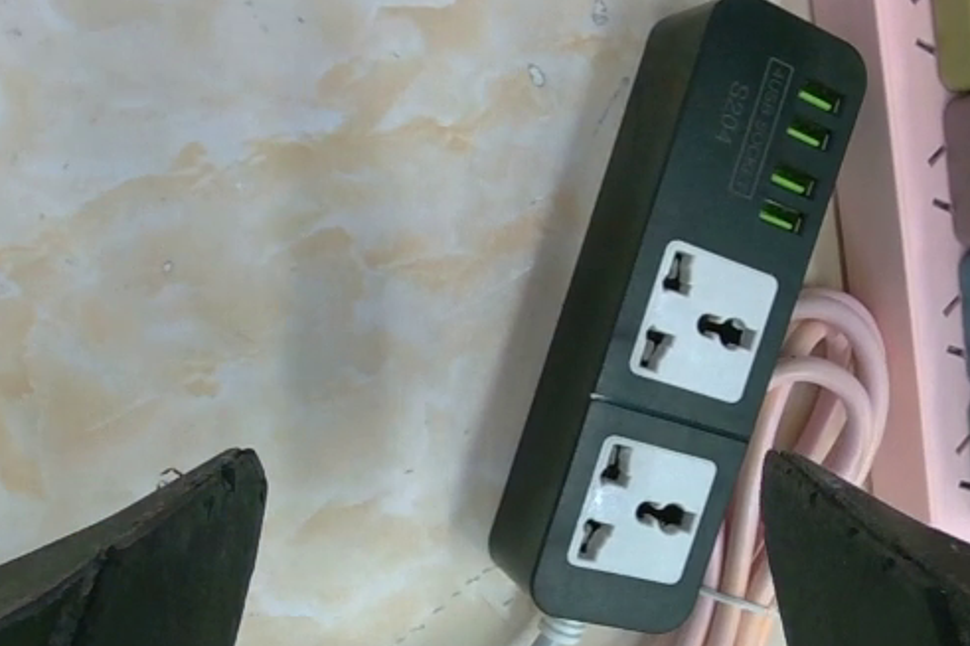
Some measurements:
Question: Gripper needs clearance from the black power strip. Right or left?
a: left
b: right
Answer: a

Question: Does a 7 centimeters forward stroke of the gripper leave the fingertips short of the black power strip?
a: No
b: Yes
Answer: b

